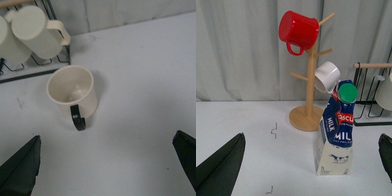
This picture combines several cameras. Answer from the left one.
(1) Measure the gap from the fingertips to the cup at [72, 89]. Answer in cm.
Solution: 31.2cm
